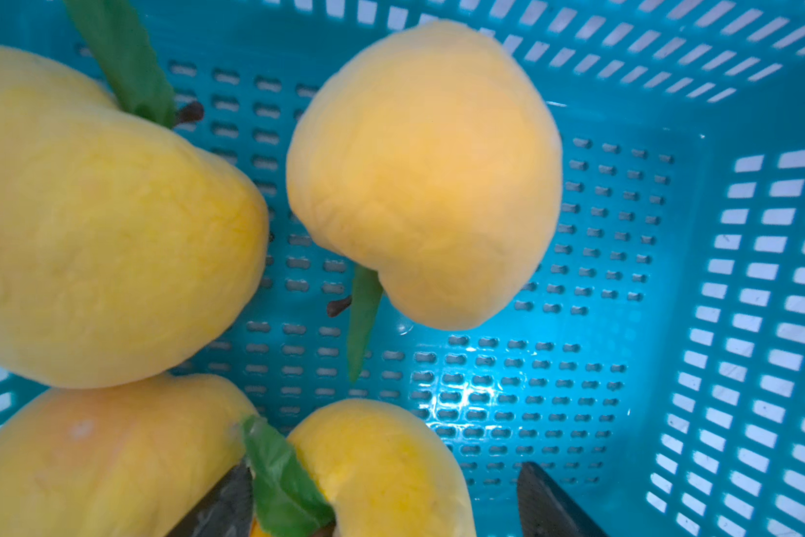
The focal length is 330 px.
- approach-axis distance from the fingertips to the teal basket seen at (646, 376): 0.07 m.
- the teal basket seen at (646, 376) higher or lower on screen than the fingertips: Higher.
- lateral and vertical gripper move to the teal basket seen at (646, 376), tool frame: 0.14 m to the right, then 0.02 m down.
